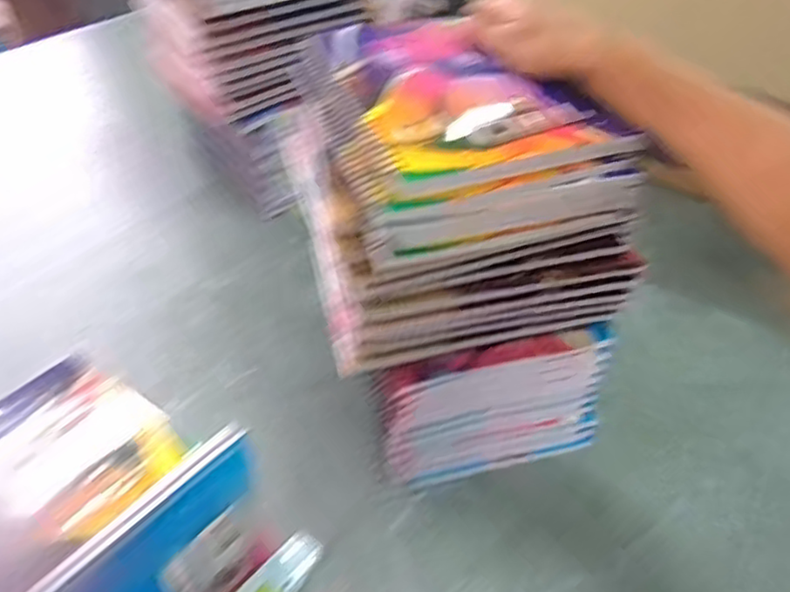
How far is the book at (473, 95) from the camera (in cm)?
44.6
